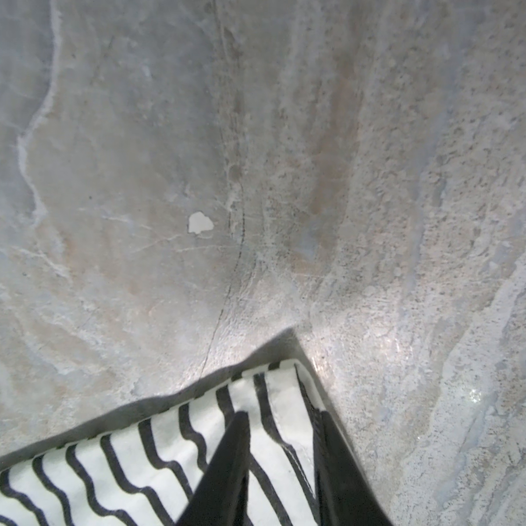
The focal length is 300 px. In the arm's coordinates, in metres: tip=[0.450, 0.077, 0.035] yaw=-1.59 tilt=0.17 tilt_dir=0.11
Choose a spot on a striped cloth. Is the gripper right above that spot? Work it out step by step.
Striped cloth: at (124, 477)
Where the gripper would land: (276, 384)
Offset right in the image ≈ -0.066 m
Offset up in the image ≈ -0.046 m
Image right, in the arm's axes = (cos(yaw), sin(yaw)) = (cos(-1.59), sin(-1.59)) = (-0.019, -1.000)
Image up, in the arm's axes = (-sin(yaw), cos(yaw)) = (1.000, -0.019)
Move = offset right × image right + offset up × image up = -0.066 × (-0.019, -1.000) + (-0.046) × (1.000, -0.019) = (-0.045, 0.067) m
Target = tip + move = (0.450, 0.077) + (-0.045, 0.067) = (0.405, 0.144) m
Distance to move = √((-0.045)² + 0.067²) = 0.081 m
Lined up (within 0.02 m)? 0.081 ≥ 0.02, so no
